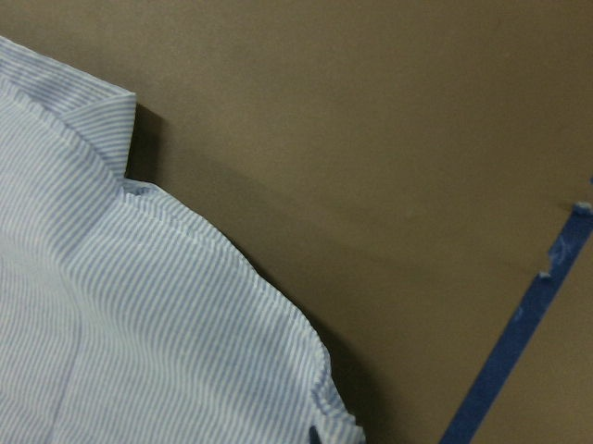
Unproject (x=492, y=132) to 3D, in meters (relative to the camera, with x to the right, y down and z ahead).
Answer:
(0.079, -0.036, 0.174)

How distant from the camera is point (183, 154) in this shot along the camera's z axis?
0.197 metres

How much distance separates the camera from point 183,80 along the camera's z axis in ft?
0.651

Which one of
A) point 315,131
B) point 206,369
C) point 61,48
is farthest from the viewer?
point 61,48

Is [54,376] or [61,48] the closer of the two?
[54,376]

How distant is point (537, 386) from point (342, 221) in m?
0.101

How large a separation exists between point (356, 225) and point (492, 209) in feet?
0.180

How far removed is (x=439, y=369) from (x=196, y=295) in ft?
0.335

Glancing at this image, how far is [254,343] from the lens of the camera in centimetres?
16.3

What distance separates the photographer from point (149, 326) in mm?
166

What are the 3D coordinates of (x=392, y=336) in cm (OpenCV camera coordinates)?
(3.9, 4.8, 17.8)

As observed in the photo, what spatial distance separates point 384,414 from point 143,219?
0.424 ft

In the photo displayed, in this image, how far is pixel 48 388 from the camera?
188mm

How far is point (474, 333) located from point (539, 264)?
0.123 ft

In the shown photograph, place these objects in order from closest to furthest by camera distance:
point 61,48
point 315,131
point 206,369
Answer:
1. point 206,369
2. point 315,131
3. point 61,48

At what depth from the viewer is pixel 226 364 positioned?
16.0 cm

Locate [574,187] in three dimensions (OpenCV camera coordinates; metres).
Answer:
(0.109, -0.013, 0.168)

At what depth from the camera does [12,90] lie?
194 mm

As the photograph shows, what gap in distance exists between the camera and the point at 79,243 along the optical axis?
17.4 cm

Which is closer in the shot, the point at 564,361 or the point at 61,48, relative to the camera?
the point at 564,361

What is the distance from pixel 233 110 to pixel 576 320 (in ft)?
0.545

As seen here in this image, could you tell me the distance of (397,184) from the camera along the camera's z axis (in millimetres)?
180

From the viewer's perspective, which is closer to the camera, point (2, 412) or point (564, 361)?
point (564, 361)
